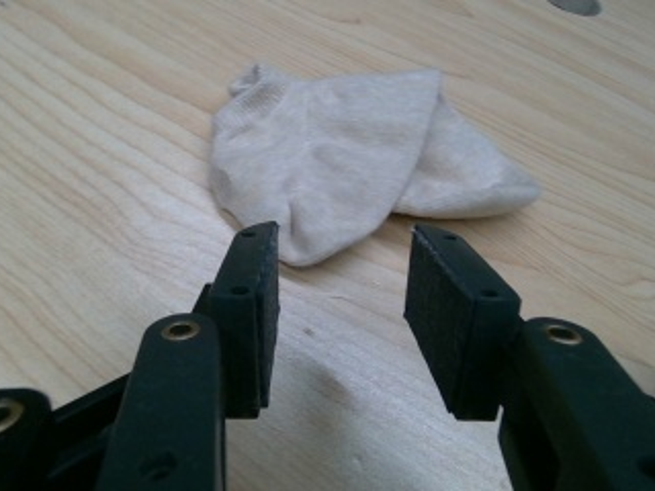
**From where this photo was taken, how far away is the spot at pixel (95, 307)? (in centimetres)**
Measured from the camera, the spot at pixel (95, 307) is 12.5 cm away.

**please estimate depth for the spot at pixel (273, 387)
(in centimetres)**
The range from the camera to the spot at pixel (273, 387) is 12.4 cm.

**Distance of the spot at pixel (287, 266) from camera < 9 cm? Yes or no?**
No

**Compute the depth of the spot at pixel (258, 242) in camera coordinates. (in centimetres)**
The spot at pixel (258, 242) sits 9.1 cm from the camera.

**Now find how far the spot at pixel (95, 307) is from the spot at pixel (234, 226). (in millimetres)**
distance from the spot at pixel (234, 226) to the spot at pixel (95, 307) is roughly 50 mm

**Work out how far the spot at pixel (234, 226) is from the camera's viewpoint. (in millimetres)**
The distance between the lens and the spot at pixel (234, 226) is 150 mm.

